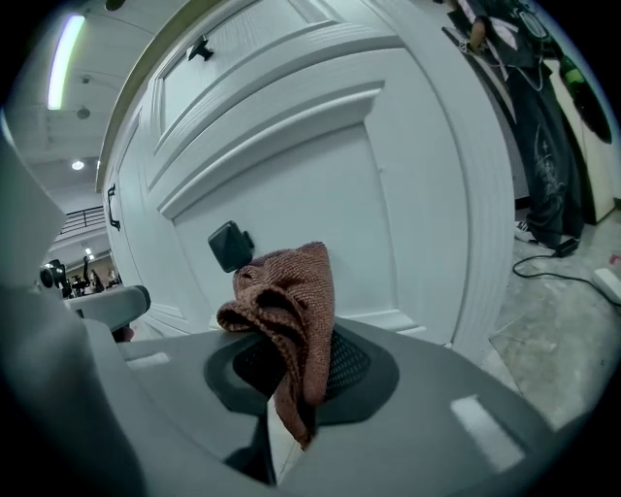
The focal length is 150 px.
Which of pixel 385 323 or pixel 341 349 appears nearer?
pixel 341 349

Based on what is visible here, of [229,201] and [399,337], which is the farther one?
[229,201]

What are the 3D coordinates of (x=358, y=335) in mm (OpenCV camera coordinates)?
(27, 50, 71)

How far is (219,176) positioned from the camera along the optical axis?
0.09 metres

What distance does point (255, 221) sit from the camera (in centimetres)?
9.8

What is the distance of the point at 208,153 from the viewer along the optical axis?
8.7cm

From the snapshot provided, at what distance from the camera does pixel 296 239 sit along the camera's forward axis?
0.309ft

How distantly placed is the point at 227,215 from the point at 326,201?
76mm

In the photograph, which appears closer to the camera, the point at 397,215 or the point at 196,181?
the point at 397,215

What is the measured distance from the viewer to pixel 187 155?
3.64 inches

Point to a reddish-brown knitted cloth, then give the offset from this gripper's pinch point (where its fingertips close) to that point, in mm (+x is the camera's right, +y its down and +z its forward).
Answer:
(286, 306), offset (-6, -19, -30)

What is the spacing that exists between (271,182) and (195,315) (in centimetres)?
20.2

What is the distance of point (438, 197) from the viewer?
63mm

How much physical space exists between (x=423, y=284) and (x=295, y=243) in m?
0.09

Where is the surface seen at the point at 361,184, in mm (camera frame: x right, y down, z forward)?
(28, -33, 75)

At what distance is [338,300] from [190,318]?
21.7 cm

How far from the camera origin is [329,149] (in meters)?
0.07

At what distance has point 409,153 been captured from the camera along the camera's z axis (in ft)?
0.20
